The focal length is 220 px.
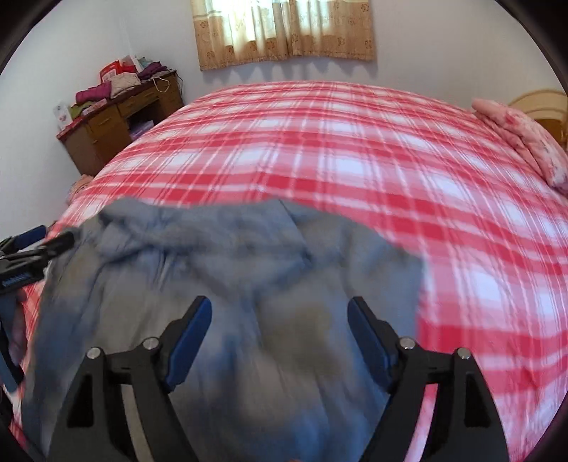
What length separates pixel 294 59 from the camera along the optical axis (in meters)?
1.344

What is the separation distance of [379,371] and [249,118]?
1.965ft

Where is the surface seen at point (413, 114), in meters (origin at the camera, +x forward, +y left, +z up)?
(0.489, -0.416, 0.393)

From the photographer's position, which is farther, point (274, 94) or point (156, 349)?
point (274, 94)

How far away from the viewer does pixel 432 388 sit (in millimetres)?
114

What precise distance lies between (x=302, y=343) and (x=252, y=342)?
1.46 inches

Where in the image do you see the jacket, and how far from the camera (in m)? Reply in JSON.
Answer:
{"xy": [249, 284], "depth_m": 0.175}

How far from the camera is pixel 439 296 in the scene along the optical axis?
0.165 meters

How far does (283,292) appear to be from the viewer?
0.561 ft

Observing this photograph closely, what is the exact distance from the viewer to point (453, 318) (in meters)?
0.147

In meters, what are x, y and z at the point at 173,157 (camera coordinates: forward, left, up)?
(0.416, 0.230, 0.185)

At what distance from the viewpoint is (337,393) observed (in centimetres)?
11.6

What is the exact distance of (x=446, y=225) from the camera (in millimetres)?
216

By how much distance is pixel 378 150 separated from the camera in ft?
1.124

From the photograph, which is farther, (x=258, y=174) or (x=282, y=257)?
(x=258, y=174)

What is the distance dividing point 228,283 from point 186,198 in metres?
0.194

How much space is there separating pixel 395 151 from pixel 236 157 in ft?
0.969

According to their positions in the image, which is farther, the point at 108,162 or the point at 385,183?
the point at 108,162
